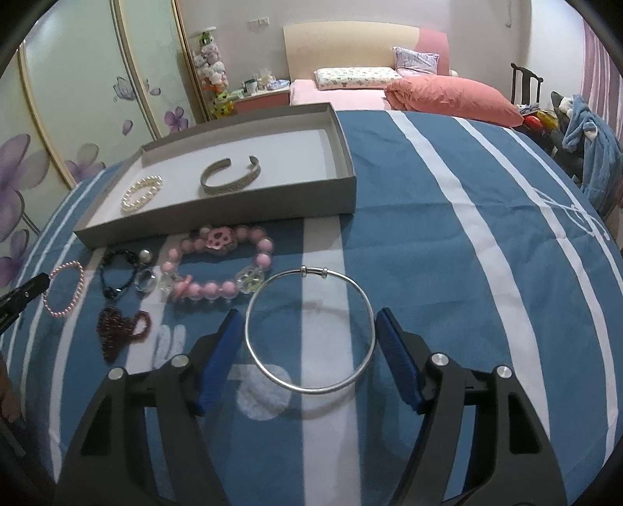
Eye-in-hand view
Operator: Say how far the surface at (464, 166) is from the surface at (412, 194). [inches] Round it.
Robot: Approx. 4 in
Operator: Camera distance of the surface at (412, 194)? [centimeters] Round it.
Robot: Approx. 20 cm
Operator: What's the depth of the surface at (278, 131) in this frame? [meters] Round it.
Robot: Approx. 0.30 m
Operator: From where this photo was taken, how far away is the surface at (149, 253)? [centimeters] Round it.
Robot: Approx. 18 cm
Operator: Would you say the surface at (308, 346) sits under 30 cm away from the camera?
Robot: Yes
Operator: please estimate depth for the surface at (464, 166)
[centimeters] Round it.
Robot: Approx. 22 cm
